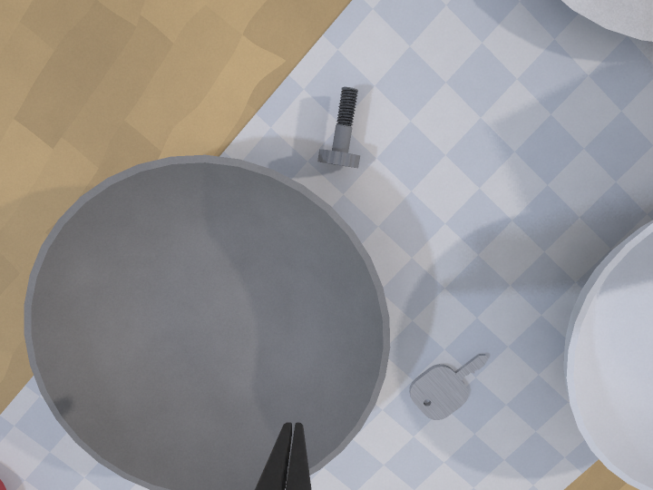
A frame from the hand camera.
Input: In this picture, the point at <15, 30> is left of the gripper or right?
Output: left
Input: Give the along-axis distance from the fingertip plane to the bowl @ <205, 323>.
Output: 3 inches
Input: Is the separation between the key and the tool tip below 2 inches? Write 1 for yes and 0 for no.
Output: 0
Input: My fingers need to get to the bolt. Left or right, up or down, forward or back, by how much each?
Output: 1 inch right; 4 inches up; 3 inches forward
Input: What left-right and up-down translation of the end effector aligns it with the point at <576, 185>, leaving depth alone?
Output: 5 inches right; 3 inches up
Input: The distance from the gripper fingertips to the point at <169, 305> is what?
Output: 4 inches
